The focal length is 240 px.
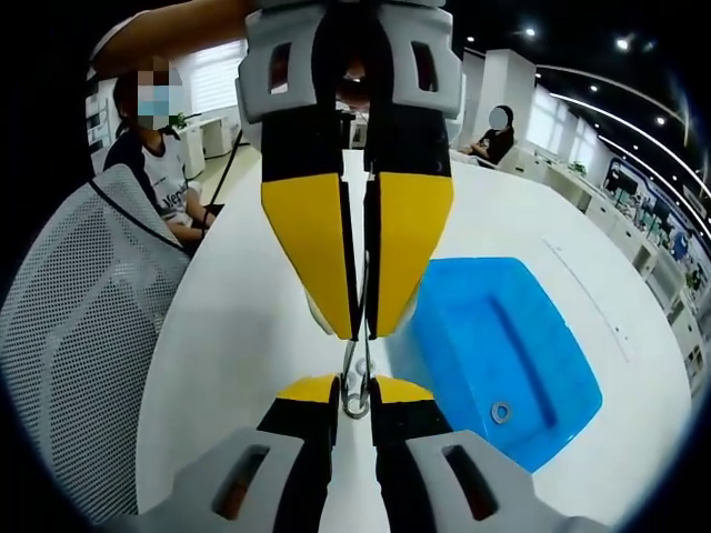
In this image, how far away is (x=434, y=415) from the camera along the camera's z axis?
68 millimetres

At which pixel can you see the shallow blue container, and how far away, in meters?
[543,333], 0.153 meters

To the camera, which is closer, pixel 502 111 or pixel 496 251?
pixel 496 251

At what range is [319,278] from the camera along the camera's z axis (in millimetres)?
60

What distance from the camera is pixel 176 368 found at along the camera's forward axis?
13.5cm

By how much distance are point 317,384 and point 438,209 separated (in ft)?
0.268

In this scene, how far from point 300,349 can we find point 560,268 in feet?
1.327

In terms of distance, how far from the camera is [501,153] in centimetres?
168.4

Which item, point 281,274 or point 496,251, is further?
point 496,251

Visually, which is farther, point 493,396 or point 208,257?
point 208,257

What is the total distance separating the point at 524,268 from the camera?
0.184 m

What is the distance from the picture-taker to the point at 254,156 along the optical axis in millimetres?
3084

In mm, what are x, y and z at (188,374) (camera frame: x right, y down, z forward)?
(-132, 80, 135)

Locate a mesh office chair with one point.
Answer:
(90, 321)

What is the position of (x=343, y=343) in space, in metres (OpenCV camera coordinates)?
(-0.011, 0.056, 0.176)

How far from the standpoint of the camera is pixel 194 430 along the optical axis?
0.342 feet

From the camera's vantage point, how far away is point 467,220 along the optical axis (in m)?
0.354

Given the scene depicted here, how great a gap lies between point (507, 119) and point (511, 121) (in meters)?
0.050

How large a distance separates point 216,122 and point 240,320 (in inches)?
163.14
